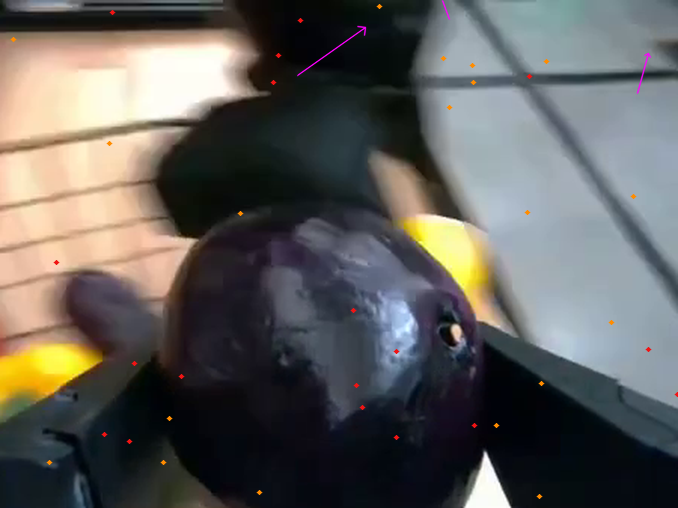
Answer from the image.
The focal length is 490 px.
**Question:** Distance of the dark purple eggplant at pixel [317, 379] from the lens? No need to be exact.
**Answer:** 3 inches

